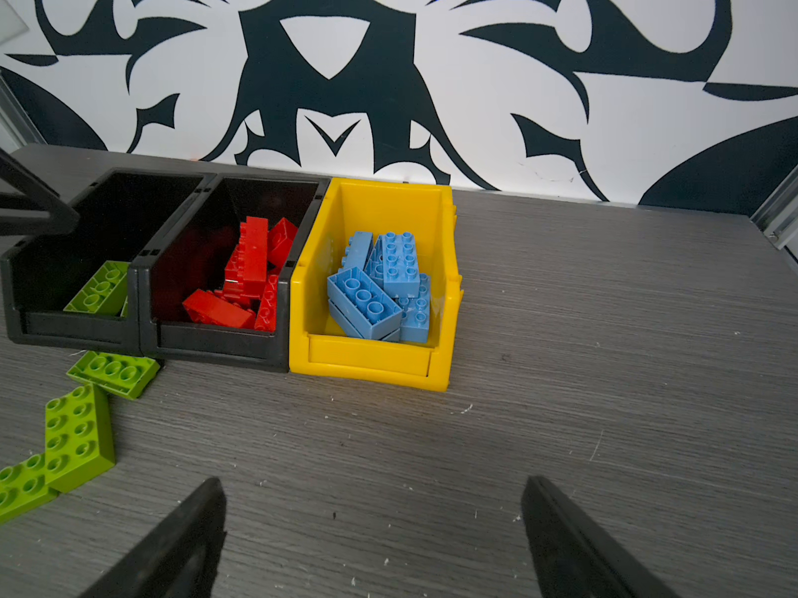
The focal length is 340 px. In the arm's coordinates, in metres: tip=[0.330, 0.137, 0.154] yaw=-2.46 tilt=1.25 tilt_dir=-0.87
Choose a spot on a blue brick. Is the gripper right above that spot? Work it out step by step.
Blue brick: pixel (356, 295)
Spot straight below the gripper: (389, 578)
Offset right in the image ≈ -0.020 m
Offset up in the image ≈ 0.167 m
Image right, in the arm's axes = (cos(yaw), sin(yaw)) = (cos(-2.46), sin(-2.46)) = (-0.777, -0.630)
Image up, in the arm's axes = (-sin(yaw), cos(yaw)) = (0.630, -0.777)
Move = offset right × image right + offset up × image up = -0.020 × (-0.777, -0.630) + 0.167 × (0.630, -0.777) = (0.121, -0.117) m
New position = tip + move = (0.330, 0.137) + (0.121, -0.117) = (0.451, 0.020) m
Length of the move = √(0.121² + (-0.117)²) = 0.168 m
Lined up (within 0.02 m)? 0.168 ≥ 0.02, so no
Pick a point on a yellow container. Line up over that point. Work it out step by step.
Yellow container: pixel (369, 206)
Spot straight below the gripper: (389, 578)
Offset right in the image ≈ -0.008 m
Offset up in the image ≈ 0.272 m
Image right, in the arm's axes = (cos(yaw), sin(yaw)) = (cos(-2.46), sin(-2.46)) = (-0.777, -0.630)
Image up, in the arm's axes = (-sin(yaw), cos(yaw)) = (0.630, -0.777)
Move = offset right × image right + offset up × image up = -0.008 × (-0.777, -0.630) + 0.272 × (0.630, -0.777) = (0.178, -0.206) m
New position = tip + move = (0.330, 0.137) + (0.178, -0.206) = (0.508, -0.069) m
Length of the move = √(0.178² + (-0.206)²) = 0.272 m
Lined up before the move (within 0.02 m)? 0.272 ≥ 0.02, so no
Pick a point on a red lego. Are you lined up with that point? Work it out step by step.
Red lego: pixel (283, 233)
Spot straight below the gripper: (389, 578)
Offset right in the image ≈ -0.093 m
Offset up in the image ≈ 0.246 m
Image right, in the arm's axes = (cos(yaw), sin(yaw)) = (cos(-2.46), sin(-2.46)) = (-0.777, -0.630)
Image up, in the arm's axes = (-sin(yaw), cos(yaw)) = (0.630, -0.777)
Move = offset right × image right + offset up × image up = -0.093 × (-0.777, -0.630) + 0.246 × (0.630, -0.777) = (0.227, -0.133) m
New position = tip + move = (0.330, 0.137) + (0.227, -0.133) = (0.557, 0.004) m
Length of the move = √(0.227² + (-0.133)²) = 0.263 m
Lined up (within 0.02 m)? 0.263 ≥ 0.02, so no
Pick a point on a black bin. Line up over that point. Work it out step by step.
Black bin: pixel (186, 266)
Spot straight below the gripper: (389, 578)
Offset right in the image ≈ -0.168 m
Offset up in the image ≈ 0.198 m
Image right, in the arm's axes = (cos(yaw), sin(yaw)) = (cos(-2.46), sin(-2.46)) = (-0.777, -0.630)
Image up, in the arm's axes = (-sin(yaw), cos(yaw)) = (0.630, -0.777)
Move = offset right × image right + offset up × image up = -0.168 × (-0.777, -0.630) + 0.198 × (0.630, -0.777) = (0.255, -0.048) m
New position = tip + move = (0.330, 0.137) + (0.255, -0.048) = (0.585, 0.089) m
Length of the move = √(0.255² + (-0.048)²) = 0.259 m
Lined up before the move (within 0.02 m)? 0.259 ≥ 0.02, so no
